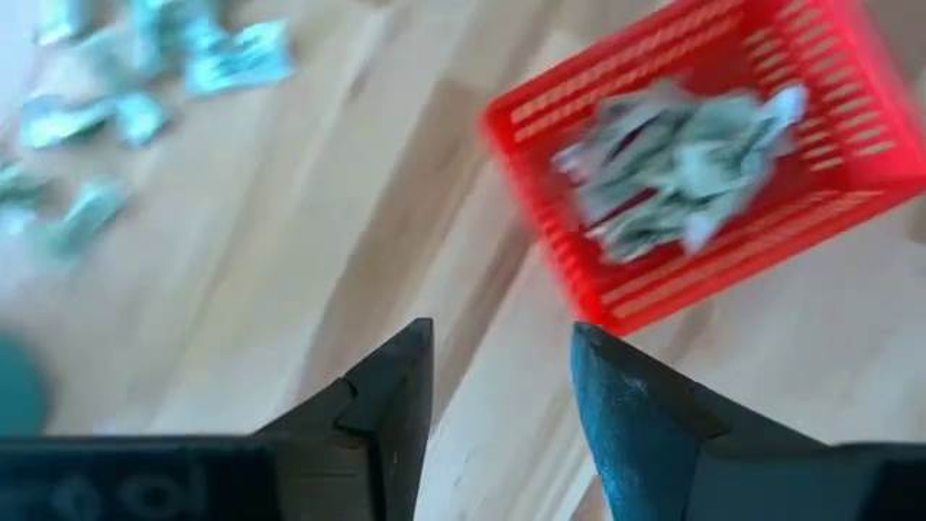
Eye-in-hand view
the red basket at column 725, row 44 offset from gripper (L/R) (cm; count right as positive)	11.5
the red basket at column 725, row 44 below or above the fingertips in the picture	above
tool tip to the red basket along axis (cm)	15.2
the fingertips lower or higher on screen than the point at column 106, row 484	higher
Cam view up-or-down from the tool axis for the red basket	up
